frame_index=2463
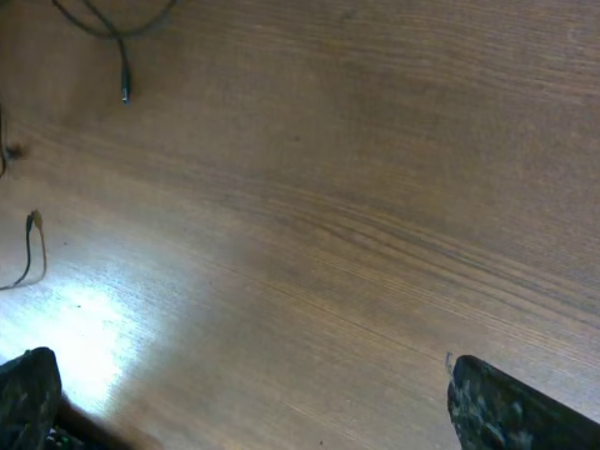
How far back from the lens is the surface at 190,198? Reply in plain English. Looks like 43.9 centimeters.
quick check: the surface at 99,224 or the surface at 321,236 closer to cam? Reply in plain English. The closer one is the surface at 321,236.
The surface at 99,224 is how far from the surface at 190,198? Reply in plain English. ~13.1 centimeters
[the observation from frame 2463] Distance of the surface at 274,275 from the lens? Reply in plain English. About 41.1 centimeters from the camera.
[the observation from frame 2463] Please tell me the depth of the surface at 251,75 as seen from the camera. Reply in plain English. I'd estimate 42.3 centimeters.
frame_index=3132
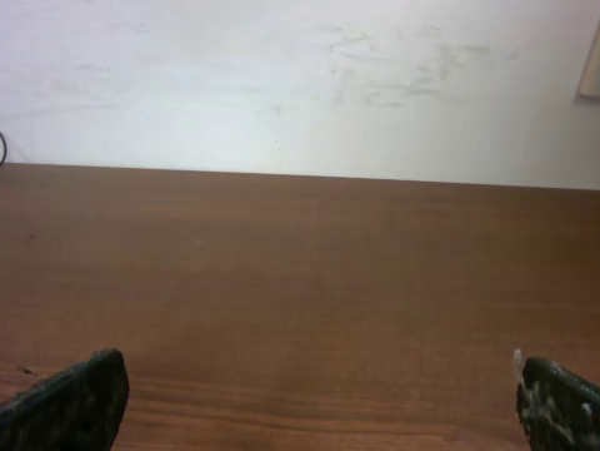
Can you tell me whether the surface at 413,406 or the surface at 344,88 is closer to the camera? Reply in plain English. The surface at 413,406, I think.
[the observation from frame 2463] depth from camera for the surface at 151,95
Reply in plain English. 45.6 centimeters, roughly.
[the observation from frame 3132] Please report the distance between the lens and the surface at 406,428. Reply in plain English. 26.2 centimeters or so.
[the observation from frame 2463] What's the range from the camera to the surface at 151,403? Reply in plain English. Roughly 44.6 centimeters.
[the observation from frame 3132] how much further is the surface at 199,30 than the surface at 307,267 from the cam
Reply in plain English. 12.3 centimeters, approximately.
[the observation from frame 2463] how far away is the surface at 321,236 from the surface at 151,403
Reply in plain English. Close to 27.4 centimeters.
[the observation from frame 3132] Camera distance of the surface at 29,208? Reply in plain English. It's about 53.0 centimeters away.
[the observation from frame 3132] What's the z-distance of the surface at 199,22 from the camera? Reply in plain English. The surface at 199,22 sits about 53.6 centimeters away.
